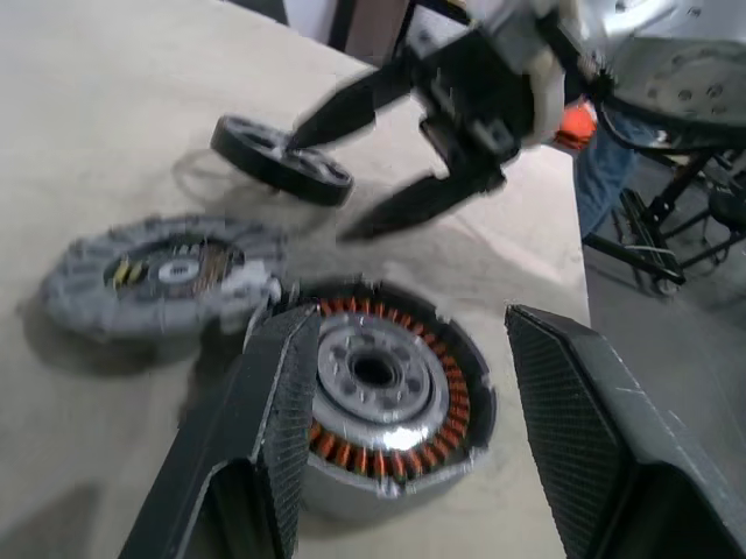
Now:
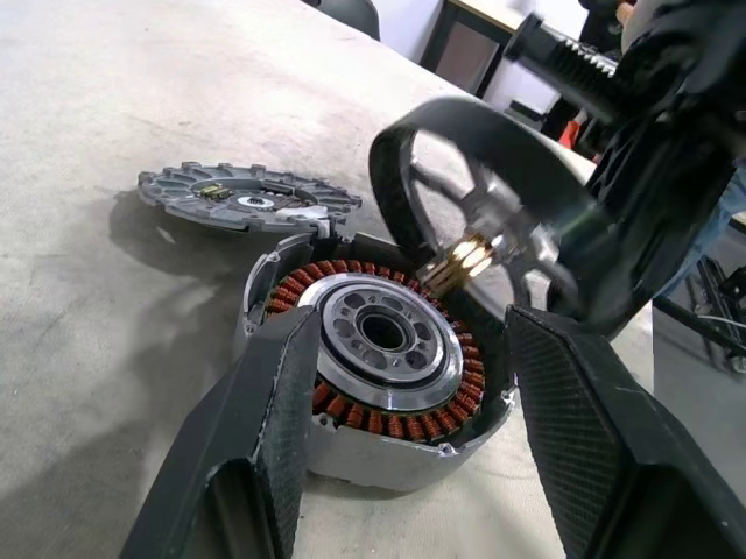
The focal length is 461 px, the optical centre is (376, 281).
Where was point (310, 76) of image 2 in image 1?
[212, 86]
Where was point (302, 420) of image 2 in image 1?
on the gripper
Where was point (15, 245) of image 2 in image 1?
out of view
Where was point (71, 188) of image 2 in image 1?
out of view
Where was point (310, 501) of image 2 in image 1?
hidden
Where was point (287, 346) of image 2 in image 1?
on the gripper
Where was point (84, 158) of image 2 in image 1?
out of view
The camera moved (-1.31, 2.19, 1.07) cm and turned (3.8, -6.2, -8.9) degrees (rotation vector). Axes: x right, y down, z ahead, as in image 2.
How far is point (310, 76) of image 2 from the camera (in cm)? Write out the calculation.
Same point in image 1: (212, 86)
Lens distortion: small
With the camera's turn undone = (212, 86) rotated by (-3.8, 6.2, 8.9) degrees = (297, 108)
Shift in y = 108 − 76 = 32 px
Pixels from centre = 108 − 281 = -173 px
Depth = (focal length × move down − pixels from centre × move ahead) ÷ shift = (461 × 2.19 − (-173) × 1.07) ÷ 32 = (1009.59 − (-185.11)) ÷ 32 = 1194.7 ÷ 32 = 37.3 cm
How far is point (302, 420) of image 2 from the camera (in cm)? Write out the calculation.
Same point in image 1: it moves with the camera, so can't triangulate
Depth by eye ≈ 9.9 cm
